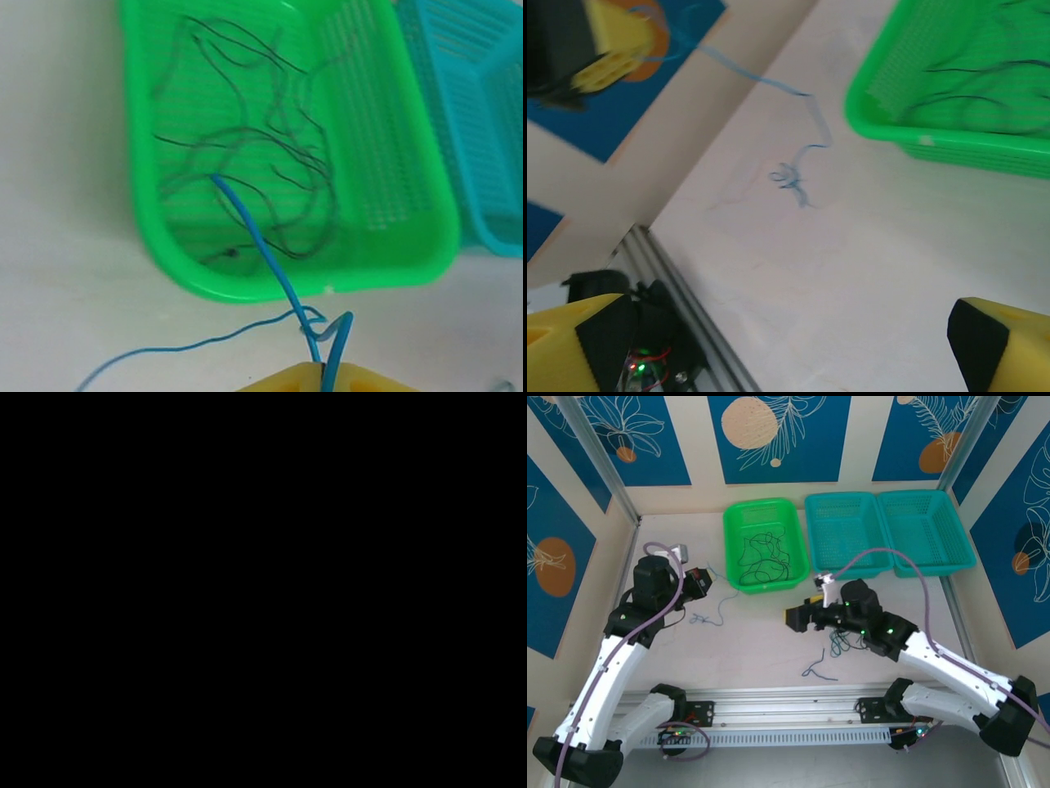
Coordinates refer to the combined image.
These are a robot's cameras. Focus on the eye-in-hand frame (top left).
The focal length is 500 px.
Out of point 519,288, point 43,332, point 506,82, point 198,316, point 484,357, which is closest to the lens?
point 43,332

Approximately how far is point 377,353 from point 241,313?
0.13 metres

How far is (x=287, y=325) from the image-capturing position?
0.40 metres

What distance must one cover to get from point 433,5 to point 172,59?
33.3 cm

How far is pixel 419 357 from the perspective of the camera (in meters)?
0.45

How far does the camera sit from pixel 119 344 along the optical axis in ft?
1.12

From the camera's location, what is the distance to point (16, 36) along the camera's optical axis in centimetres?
39.5

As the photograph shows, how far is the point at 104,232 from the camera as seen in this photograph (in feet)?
1.20

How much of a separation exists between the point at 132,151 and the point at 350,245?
0.764 ft

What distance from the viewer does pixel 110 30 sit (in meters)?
0.44

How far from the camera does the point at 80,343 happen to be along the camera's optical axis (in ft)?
1.09

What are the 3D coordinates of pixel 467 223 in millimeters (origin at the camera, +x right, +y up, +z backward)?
(176, -24, -409)

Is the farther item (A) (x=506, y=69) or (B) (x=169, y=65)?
(A) (x=506, y=69)

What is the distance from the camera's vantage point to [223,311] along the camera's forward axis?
0.38 metres

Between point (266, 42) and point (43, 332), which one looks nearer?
point (43, 332)

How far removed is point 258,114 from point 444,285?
0.848 feet

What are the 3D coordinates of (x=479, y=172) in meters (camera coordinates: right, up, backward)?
(0.272, 0.030, -0.599)
